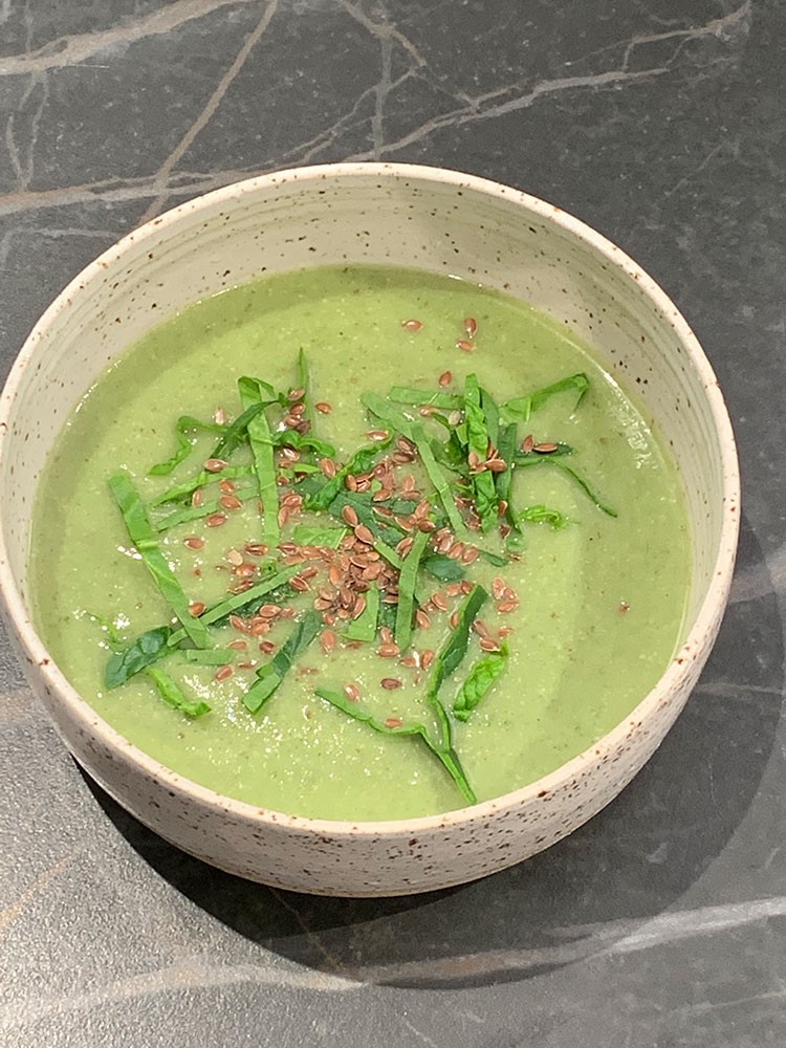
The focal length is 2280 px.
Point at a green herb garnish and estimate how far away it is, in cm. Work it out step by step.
Location: (153, 554)
Edges: (115, 475), (201, 647)
Size in pixels = √((201 - 115)² + (647 - 475)²) = 192 px
Real size ≈ 4.1 cm
Depth = focal length × real size / size in pixels = 2280 × 4.1 / 192 = 48.7 cm
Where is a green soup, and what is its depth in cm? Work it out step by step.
Location: (423, 456)
Edges: (36, 535), (685, 555)
Size in pixels = √((685 - 36)² + (555 - 535)²) = 649 px
Real size ≈ 13.9 cm
Depth = focal length × real size / size in pixels = 2280 × 13.9 / 649 = 48.8 cm
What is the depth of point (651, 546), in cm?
49.0
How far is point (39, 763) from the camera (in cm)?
50.5
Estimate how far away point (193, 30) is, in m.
0.61
